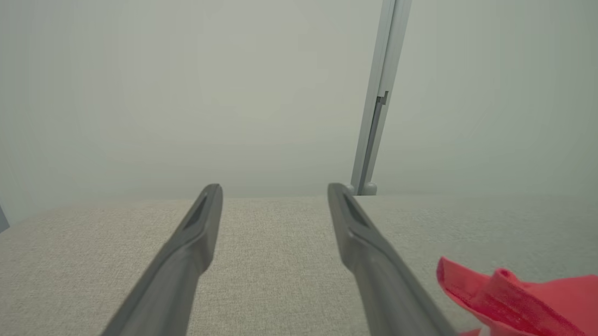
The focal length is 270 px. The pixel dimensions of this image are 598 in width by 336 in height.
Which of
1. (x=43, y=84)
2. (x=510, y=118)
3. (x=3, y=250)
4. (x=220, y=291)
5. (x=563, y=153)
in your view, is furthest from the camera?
(x=563, y=153)

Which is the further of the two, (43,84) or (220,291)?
(43,84)

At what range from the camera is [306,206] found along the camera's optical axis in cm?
41.1

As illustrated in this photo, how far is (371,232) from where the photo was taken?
80mm

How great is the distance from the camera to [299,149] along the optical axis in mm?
715

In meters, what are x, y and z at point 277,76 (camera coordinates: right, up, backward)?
(-0.051, 0.216, -0.631)

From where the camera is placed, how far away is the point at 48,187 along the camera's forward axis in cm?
63.4

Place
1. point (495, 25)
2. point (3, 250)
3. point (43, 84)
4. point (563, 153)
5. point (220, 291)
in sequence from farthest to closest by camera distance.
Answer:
point (563, 153) → point (495, 25) → point (43, 84) → point (3, 250) → point (220, 291)

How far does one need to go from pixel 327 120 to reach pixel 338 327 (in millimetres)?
539

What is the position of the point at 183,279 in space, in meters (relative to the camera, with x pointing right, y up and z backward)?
(-0.029, -0.029, -0.065)

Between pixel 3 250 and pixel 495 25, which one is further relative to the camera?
pixel 495 25

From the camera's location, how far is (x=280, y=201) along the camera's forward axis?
1.383ft

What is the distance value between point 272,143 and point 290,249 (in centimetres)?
42.0

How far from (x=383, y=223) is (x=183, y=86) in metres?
0.520

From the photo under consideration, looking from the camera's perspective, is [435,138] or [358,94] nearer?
[358,94]

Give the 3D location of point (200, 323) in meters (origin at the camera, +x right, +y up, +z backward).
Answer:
(-0.082, -0.131, -0.214)

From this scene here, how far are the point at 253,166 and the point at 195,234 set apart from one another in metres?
0.644

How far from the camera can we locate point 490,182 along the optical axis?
33.92 inches

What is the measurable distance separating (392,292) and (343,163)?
0.700m

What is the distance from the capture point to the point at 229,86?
62.1 centimetres

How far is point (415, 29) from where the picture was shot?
65.0 cm

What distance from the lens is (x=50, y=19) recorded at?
497 mm

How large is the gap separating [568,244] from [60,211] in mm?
730
